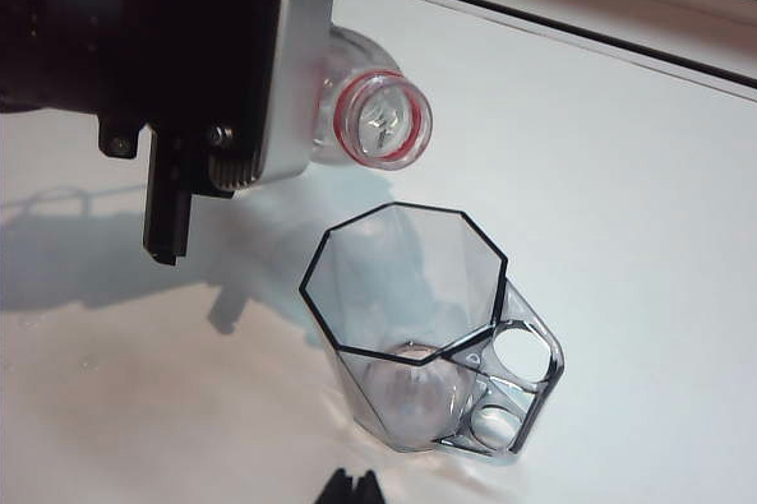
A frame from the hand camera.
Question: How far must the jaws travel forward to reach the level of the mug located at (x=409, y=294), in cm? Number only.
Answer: 17

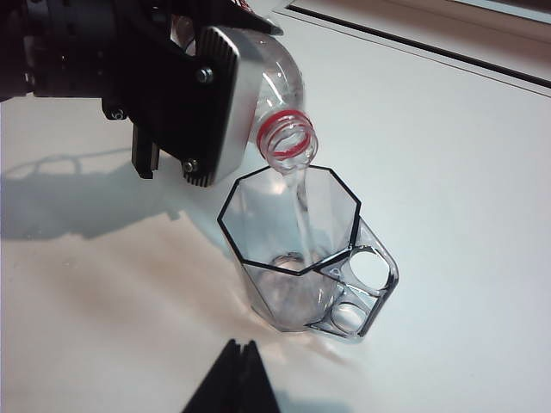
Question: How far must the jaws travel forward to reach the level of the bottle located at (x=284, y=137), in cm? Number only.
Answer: 14

